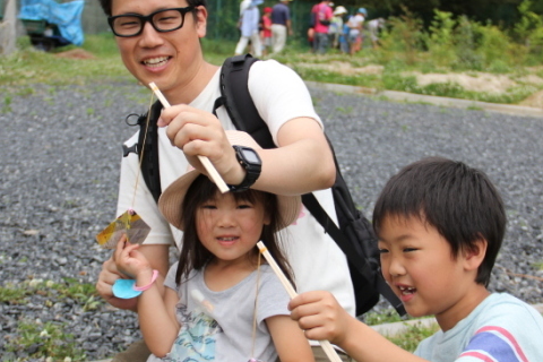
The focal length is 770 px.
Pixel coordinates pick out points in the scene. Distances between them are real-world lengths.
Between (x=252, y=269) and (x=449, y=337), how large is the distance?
0.61 meters

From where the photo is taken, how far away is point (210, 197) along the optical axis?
222cm

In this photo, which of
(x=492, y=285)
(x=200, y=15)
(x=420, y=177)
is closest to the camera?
(x=420, y=177)

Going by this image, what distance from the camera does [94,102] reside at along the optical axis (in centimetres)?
1161

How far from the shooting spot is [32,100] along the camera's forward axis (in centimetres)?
1164

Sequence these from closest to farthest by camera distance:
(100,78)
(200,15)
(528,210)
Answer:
(200,15) < (528,210) < (100,78)

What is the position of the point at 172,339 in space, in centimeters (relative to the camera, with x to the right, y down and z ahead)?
(-30, 48, 234)

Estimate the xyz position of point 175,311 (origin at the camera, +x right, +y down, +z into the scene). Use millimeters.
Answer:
(-302, 413, 2427)

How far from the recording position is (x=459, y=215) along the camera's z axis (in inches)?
78.9

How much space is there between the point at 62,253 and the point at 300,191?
10.4 ft

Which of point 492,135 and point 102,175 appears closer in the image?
point 102,175

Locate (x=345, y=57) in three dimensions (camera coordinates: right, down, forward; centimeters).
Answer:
(183, -306, 1898)

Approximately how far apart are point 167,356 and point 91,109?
353 inches

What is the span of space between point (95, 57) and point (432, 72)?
9079mm

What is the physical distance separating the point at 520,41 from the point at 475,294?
2127cm

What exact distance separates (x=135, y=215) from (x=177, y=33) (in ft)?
1.86

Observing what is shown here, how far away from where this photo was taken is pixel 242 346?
223 centimetres

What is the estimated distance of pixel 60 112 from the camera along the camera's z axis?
417 inches

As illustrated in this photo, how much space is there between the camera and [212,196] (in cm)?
222

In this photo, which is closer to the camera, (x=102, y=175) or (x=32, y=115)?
(x=102, y=175)

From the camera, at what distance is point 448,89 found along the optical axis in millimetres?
14232

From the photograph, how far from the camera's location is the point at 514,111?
12.9m

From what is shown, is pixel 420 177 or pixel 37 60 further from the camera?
pixel 37 60
